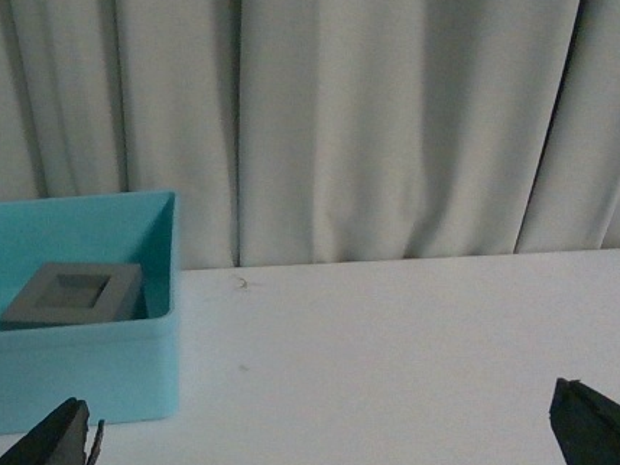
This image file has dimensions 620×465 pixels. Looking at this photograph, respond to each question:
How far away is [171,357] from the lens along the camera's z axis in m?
0.411

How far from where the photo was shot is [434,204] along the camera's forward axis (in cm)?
65.1

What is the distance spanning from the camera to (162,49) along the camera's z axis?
0.515 metres

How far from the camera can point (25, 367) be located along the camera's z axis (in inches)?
15.04

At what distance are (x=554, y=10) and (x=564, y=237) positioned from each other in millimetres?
261

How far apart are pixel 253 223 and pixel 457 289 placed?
227 millimetres

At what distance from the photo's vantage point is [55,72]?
50.3cm

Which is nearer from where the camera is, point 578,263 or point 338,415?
point 338,415

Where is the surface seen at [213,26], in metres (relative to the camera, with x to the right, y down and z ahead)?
(-0.088, -0.184, 0.523)

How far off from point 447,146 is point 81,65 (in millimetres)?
361

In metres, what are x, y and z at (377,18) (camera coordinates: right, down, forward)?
(0.059, -0.190, 0.534)

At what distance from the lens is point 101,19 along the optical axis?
497 millimetres

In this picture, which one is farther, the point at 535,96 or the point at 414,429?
the point at 535,96

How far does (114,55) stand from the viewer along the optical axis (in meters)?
0.520

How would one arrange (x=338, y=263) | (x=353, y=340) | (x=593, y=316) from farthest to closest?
(x=338, y=263) > (x=593, y=316) > (x=353, y=340)

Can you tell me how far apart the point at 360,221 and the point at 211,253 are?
0.169 m

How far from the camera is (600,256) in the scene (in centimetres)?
68.9

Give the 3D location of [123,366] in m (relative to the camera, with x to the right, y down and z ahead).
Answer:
(-0.134, 0.096, 0.398)

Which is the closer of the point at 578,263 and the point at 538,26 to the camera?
the point at 538,26

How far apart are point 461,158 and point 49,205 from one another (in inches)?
16.55

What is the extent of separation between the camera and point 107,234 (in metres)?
0.586

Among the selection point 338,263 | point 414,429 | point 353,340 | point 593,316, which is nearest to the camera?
point 414,429

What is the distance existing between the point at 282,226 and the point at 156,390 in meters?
0.259
